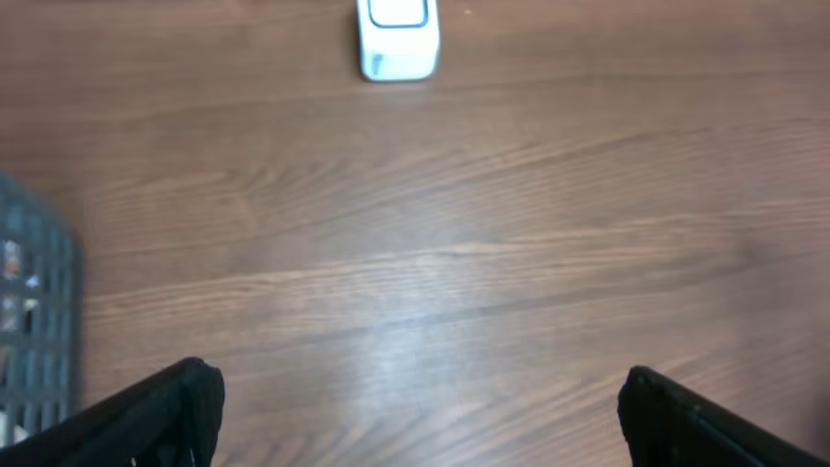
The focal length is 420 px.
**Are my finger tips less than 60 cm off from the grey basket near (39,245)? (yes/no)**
Yes

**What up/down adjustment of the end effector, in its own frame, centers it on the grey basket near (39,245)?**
Down: 8.1 cm

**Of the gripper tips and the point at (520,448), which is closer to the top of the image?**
The gripper tips

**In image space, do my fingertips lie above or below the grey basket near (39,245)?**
Below

